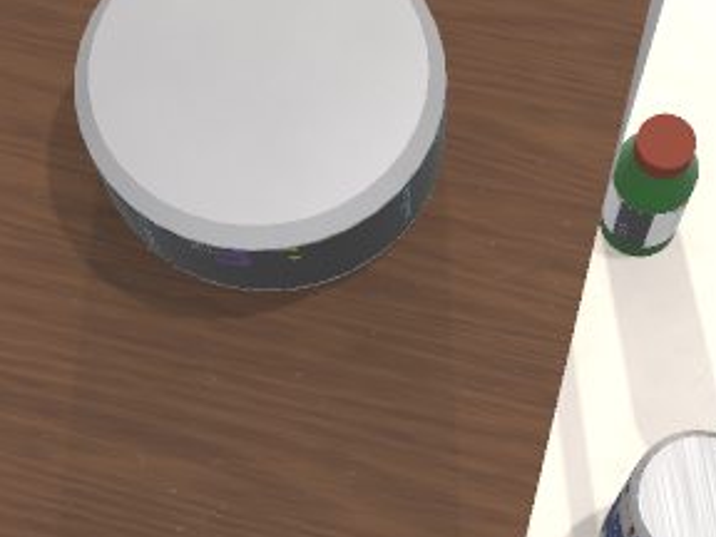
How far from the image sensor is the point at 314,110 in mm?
336

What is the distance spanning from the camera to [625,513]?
65.5 cm

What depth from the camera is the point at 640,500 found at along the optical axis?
641mm

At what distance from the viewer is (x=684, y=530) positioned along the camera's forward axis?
2.084ft

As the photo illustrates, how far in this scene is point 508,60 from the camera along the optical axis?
0.38 meters

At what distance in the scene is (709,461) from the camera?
25.43 inches

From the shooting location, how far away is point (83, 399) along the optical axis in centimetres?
35.1

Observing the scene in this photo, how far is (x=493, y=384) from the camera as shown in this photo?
0.35 m
